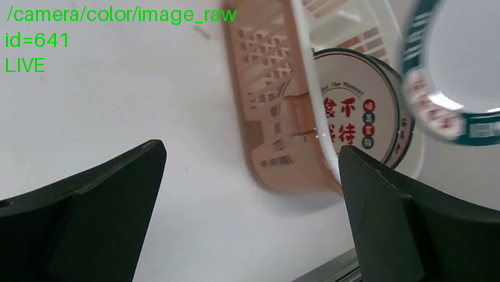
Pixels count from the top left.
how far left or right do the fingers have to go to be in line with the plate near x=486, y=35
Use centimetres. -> right: 18
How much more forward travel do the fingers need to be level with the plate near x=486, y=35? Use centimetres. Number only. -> 12
